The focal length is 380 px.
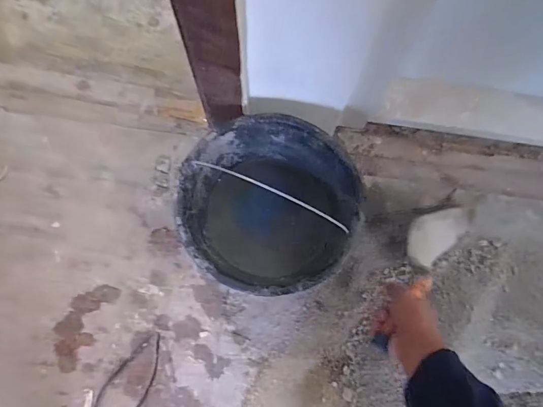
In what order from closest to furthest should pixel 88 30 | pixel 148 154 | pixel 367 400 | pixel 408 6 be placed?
1. pixel 367 400
2. pixel 148 154
3. pixel 88 30
4. pixel 408 6

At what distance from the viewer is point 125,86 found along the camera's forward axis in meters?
0.77

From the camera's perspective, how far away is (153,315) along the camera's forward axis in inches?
26.42

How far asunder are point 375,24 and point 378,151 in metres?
0.60

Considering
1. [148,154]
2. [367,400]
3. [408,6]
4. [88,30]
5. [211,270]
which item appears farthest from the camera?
[408,6]

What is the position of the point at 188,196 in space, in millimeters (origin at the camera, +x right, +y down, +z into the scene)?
(-125, -11, 575)

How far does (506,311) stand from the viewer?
2.045ft

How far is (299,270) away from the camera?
66.9cm

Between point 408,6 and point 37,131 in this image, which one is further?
point 408,6

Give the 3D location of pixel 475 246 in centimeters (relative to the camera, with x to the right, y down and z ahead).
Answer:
(37.2, 7.9, 70.2)

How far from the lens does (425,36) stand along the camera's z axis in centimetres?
106.9

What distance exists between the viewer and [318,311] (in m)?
0.66

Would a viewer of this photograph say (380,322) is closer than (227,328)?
Yes

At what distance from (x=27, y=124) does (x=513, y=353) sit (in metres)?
0.94

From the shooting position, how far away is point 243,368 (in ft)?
2.12

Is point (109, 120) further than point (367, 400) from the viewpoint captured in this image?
Yes

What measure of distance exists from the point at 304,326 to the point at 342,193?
0.24 meters

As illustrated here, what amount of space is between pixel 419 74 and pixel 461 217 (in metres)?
0.59

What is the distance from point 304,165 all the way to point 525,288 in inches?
16.52

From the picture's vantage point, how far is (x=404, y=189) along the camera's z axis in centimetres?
72.1

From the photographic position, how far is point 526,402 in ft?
1.91

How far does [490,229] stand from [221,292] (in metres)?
0.51

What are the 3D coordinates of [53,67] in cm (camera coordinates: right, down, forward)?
(-44.0, -27.4, 77.4)
